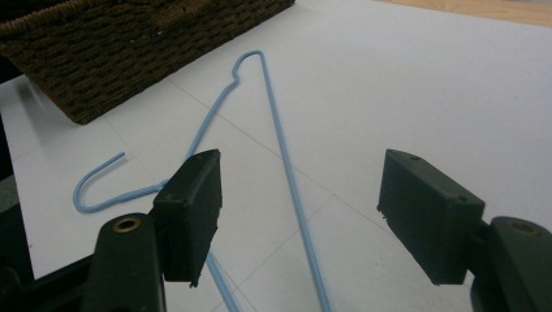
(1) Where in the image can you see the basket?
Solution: column 130, row 44
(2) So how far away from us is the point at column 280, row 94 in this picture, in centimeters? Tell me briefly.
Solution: That's 30.5 centimetres.
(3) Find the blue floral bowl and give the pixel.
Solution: I don't see the blue floral bowl anywhere in the frame.
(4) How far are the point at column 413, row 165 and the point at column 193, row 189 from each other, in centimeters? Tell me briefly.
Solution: My estimate is 6.6 centimetres.
